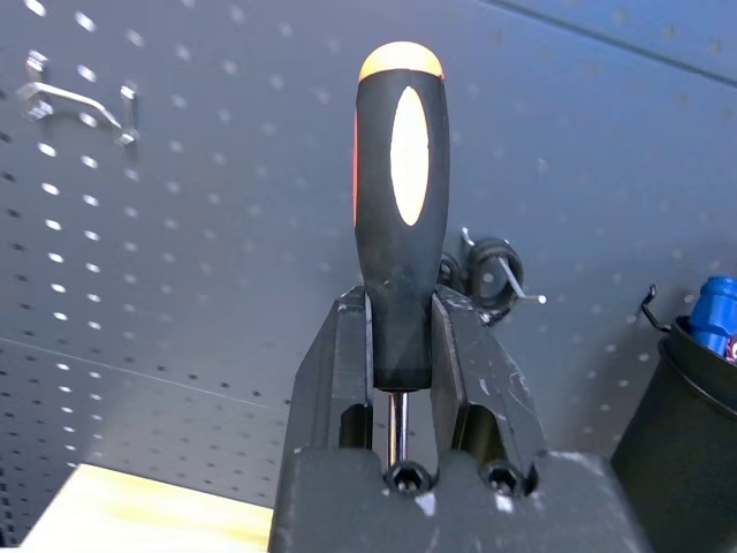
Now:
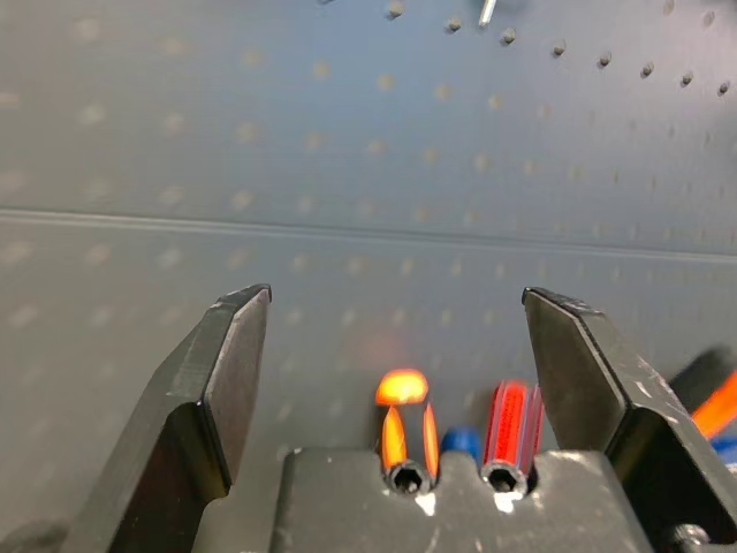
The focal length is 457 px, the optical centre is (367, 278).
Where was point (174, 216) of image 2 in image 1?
[604, 37]
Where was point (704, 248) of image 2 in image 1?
out of view
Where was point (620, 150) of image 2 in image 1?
out of view
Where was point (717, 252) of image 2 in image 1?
out of view
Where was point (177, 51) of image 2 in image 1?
out of view
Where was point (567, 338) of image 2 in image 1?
on the gripper
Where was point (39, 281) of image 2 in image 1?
[489, 70]
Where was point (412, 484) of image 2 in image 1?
on the gripper
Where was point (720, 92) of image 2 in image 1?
out of view
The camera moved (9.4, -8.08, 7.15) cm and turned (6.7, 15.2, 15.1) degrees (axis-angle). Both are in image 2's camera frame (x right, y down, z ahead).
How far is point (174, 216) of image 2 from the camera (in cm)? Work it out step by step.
Match in image 1: (604, 37)
Lens distortion: small
With the camera's turn undone = (604, 37) rotated by (-6.7, -15.2, -15.1) degrees = (405, 85)
Shift in x = 405 - 174 = 231 px
Pixels from centre = 405 - 367 = 38 px
Depth = (focal length · move right - pixels from centre · move ahead) / shift = (457 · 9.4 - 38 · 7.15) / 231 = (4295.8 - 271.7) / 231 = 4024.1 / 231 = 17.4 cm
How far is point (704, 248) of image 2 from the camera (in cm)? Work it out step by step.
Match in image 1: out of view, so can't triangulate
Depth by eye ≈ 26.1 cm
